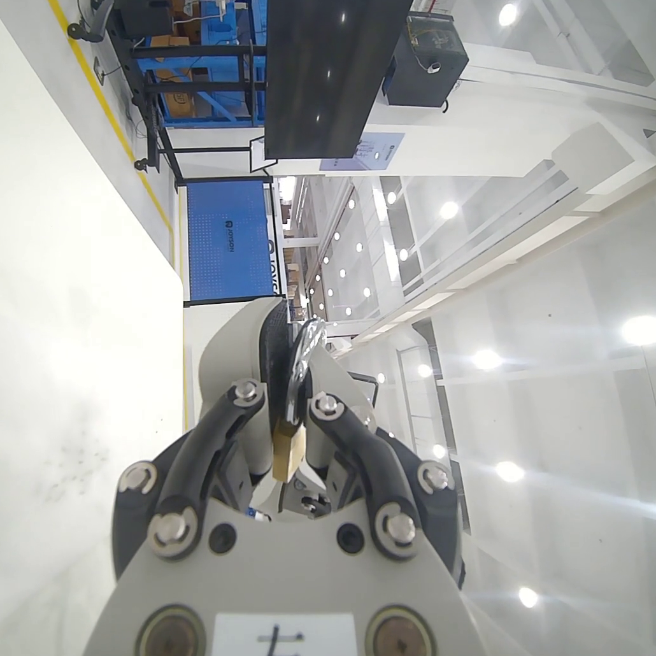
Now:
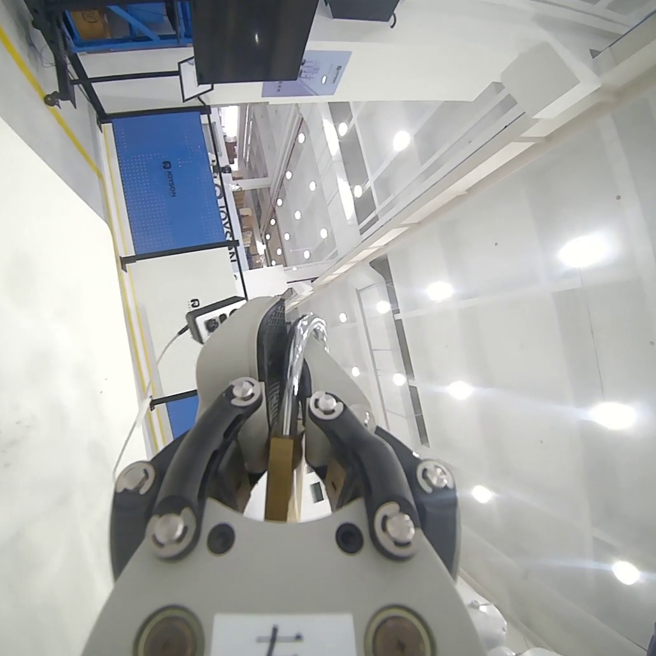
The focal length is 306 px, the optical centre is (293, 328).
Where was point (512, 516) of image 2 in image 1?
[562, 625]
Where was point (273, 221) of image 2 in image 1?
[318, 277]
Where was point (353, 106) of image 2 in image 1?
[403, 179]
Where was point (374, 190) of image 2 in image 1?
[420, 255]
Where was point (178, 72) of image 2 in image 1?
[248, 148]
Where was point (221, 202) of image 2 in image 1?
[272, 257]
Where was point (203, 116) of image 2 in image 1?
[265, 184]
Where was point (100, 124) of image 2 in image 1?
[176, 187]
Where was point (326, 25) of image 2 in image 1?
[382, 111]
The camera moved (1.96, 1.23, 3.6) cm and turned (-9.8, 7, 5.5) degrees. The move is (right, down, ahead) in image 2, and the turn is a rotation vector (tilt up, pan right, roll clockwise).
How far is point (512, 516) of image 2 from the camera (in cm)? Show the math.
Same point in image 1: (562, 625)
Lens distortion: too large to triangulate
Estimated depth ≈ 662.7 cm
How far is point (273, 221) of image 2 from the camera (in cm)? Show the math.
Same point in image 1: (318, 277)
Lens distortion: small
Corrected for the turn = (318, 277) rotated by (9.8, -7, -5.5) degrees = (273, 221)
Parallax in x = 273 − 273 = 0 px, too small to triangulate
Estimated depth ≈ 805.3 cm
